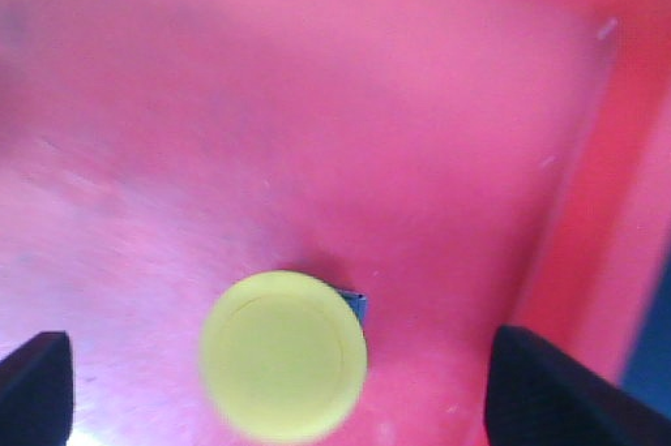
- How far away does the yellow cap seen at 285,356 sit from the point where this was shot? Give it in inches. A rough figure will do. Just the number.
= 6
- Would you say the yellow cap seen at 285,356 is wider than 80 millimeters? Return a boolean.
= false
